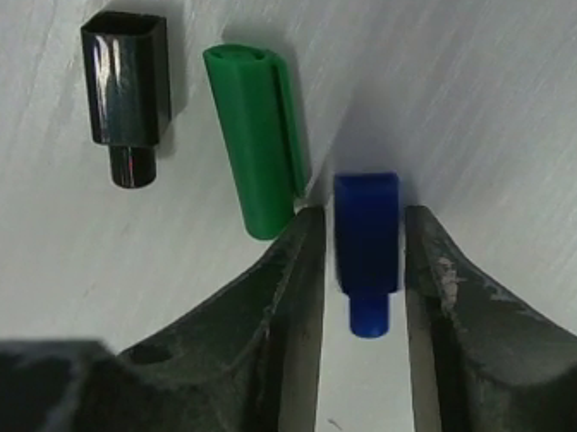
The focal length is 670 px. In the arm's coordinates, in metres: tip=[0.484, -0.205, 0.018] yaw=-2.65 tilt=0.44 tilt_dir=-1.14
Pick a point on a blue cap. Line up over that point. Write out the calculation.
Blue cap: at (366, 261)
Where the gripper would land: (362, 220)
Gap right in the picture: about 0.001 m
Gap up in the picture: about -0.004 m
Picture right, in the arm's axes = (cos(yaw), sin(yaw)) = (cos(-2.65), sin(-2.65)) = (-0.882, -0.472)
Picture up, in the arm's axes = (-sin(yaw), cos(yaw)) = (0.472, -0.882)
Move = gap right * picture right + gap up * picture up = 0.001 * (-0.882, -0.472) + (-0.004) * (0.472, -0.882) = (-0.003, 0.003) m
Goal = tip + move = (0.484, -0.205) + (-0.003, 0.003) = (0.481, -0.202) m
Length of the move = sqrt((-0.003)^2 + 0.003^2) = 0.004 m
Already lined up (within 0.02 m)? 0.004 < 0.02, so yes
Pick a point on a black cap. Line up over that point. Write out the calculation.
Black cap: at (126, 91)
Where the gripper would land: (362, 220)
Gap right in the picture: about -0.043 m
Gap up in the picture: about 0.037 m
Picture right, in the arm's axes = (cos(yaw), sin(yaw)) = (cos(-2.65), sin(-2.65)) = (-0.882, -0.472)
Picture up, in the arm's axes = (-sin(yaw), cos(yaw)) = (0.472, -0.882)
Move = gap right * picture right + gap up * picture up = -0.043 * (-0.882, -0.472) + 0.037 * (0.472, -0.882) = (0.055, -0.012) m
Goal = tip + move = (0.484, -0.205) + (0.055, -0.012) = (0.539, -0.217) m
Length of the move = sqrt(0.055^2 + (-0.012)^2) = 0.056 m
Already lined up (within 0.02 m)? 0.056 >= 0.02, so no
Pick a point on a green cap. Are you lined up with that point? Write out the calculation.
Green cap: at (256, 138)
Where the gripper would land: (362, 220)
Gap right in the picture: about -0.020 m
Gap up in the picture: about 0.027 m
Picture right, in the arm's axes = (cos(yaw), sin(yaw)) = (cos(-2.65), sin(-2.65)) = (-0.882, -0.472)
Picture up, in the arm's axes = (-sin(yaw), cos(yaw)) = (0.472, -0.882)
Move = gap right * picture right + gap up * picture up = -0.020 * (-0.882, -0.472) + 0.027 * (0.472, -0.882) = (0.030, -0.014) m
Goal = tip + move = (0.484, -0.205) + (0.030, -0.014) = (0.514, -0.219) m
Length of the move = sqrt(0.030^2 + (-0.014)^2) = 0.033 m
Lined up (within 0.02 m)? 0.033 >= 0.02, so no
